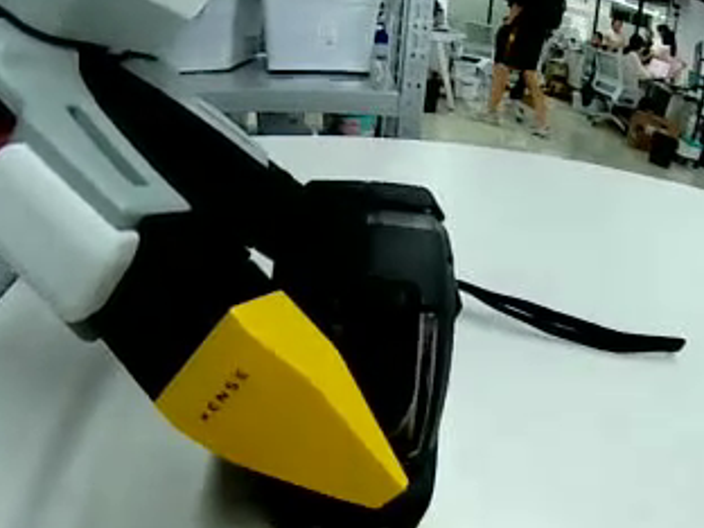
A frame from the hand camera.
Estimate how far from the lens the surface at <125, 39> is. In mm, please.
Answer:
113
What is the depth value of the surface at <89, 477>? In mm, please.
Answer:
131
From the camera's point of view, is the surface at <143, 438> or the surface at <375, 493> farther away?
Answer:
surface at <143, 438>
